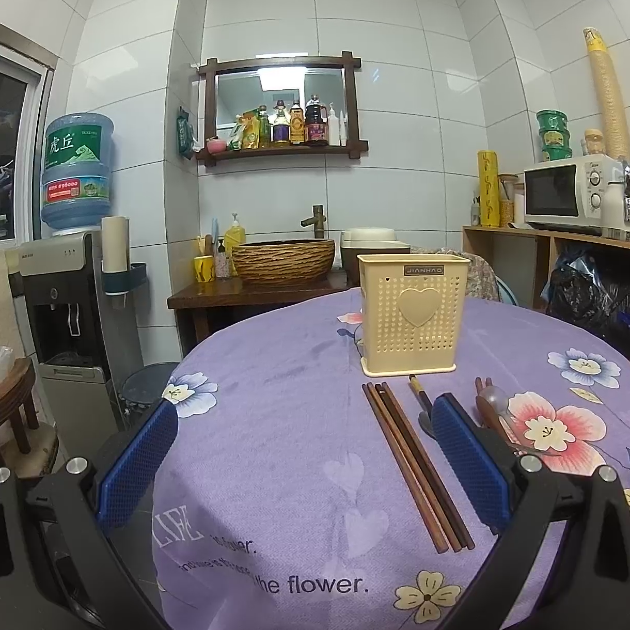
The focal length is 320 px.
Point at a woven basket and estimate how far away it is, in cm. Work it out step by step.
Position in the image: (287, 262)
Opposite edges: (283, 240), (284, 283)
Size in pixels = √((284 − 283)² + (283 − 240)²) = 43 px
Physical size ≈ 14.0 cm
Depth = focal length × physical size / size in pixels = 320 × 14.0 / 43 = 104.2 cm
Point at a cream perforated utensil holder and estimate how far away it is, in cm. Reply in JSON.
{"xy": [413, 294], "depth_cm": 37.3}
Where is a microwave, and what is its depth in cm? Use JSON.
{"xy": [563, 192], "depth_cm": 78.5}
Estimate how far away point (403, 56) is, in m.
1.19
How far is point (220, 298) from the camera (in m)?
0.99
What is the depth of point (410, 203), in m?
1.39
